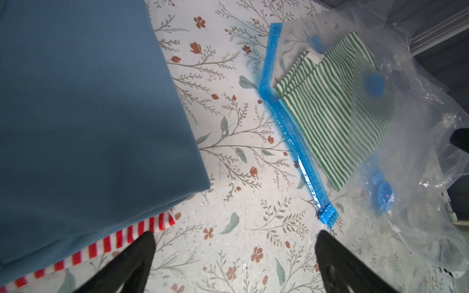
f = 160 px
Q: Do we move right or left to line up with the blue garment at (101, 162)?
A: left
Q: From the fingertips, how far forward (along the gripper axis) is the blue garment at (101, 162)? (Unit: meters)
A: 0.039
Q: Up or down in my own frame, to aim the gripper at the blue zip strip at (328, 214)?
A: down
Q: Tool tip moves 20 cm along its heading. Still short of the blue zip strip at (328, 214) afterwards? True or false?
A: False.
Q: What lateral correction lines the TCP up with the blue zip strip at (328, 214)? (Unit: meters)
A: right 0.144
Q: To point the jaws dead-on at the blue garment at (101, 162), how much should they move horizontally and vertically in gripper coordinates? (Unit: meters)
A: left 0.096; up 0.025
